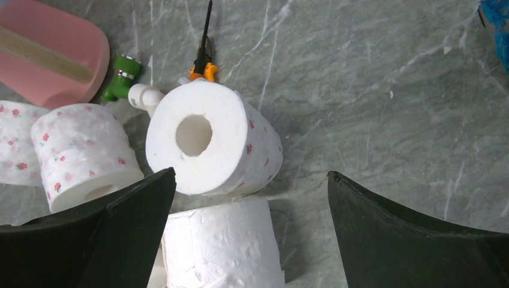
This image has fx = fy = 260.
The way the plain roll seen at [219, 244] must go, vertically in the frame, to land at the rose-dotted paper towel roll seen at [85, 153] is up.
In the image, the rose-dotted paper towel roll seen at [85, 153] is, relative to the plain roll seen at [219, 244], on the left.
